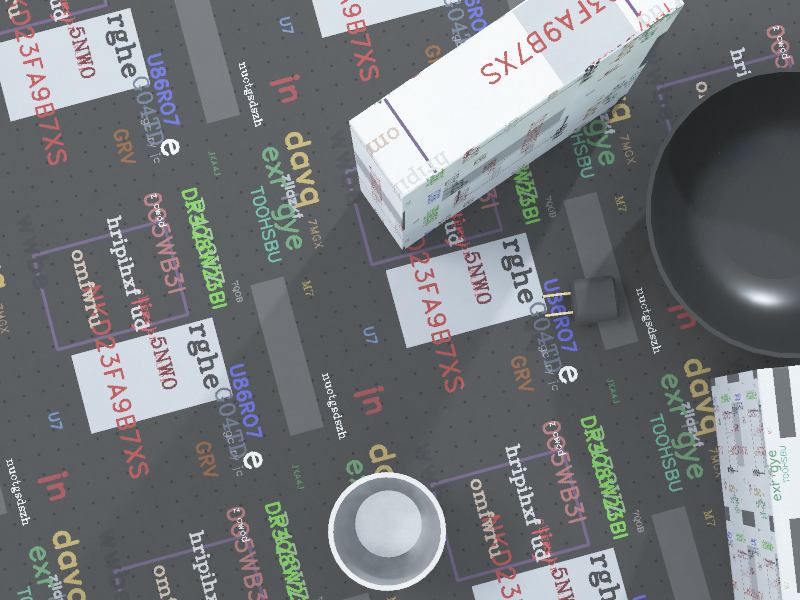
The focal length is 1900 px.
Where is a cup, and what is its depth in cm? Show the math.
Location: (387, 531)
Edge pixels: (345, 572), (428, 490)
Apparent size = √((428 - 345)² + (572 - 490)²) = 117 px
Actual size ≈ 7.0 cm
Depth = focal length · actual size / apparent size = 1900 · 7.0 / 117 = 113.7 cm
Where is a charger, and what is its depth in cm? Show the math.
Location: (591, 300)
Edge pixels: (577, 280), (583, 323)
Apparent size = √((583 - 577)² + (323 - 280)²) = 43 px
Actual size ≈ 2.8 cm
Depth = focal length · actual size / apparent size = 1900 · 2.8 / 43 = 123.7 cm
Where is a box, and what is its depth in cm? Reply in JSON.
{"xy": [499, 105], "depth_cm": 98.9}
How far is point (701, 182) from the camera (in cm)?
125.4
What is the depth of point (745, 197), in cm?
125.9
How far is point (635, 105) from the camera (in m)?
1.268
